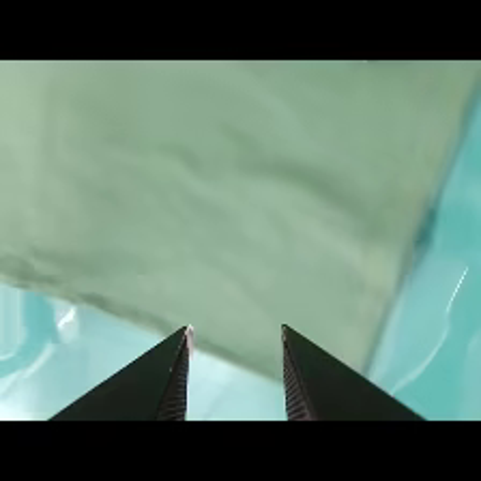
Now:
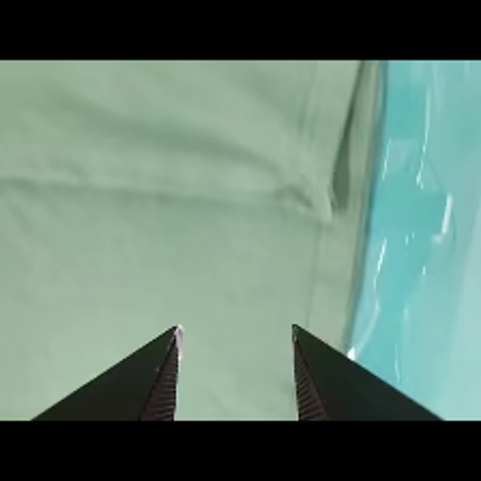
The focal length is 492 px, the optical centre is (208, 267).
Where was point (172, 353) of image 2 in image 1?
on the gripper
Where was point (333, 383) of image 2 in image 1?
on the gripper
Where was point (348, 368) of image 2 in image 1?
on the gripper
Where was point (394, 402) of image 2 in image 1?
on the gripper
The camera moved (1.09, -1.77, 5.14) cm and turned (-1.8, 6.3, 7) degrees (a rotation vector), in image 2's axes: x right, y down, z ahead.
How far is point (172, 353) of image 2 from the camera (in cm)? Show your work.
In image 1: it moves with the camera, so can't triangulate
Estimated depth ≈ 14.9 cm
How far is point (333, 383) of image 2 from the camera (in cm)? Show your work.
In image 1: it moves with the camera, so can't triangulate
Estimated depth ≈ 13.0 cm
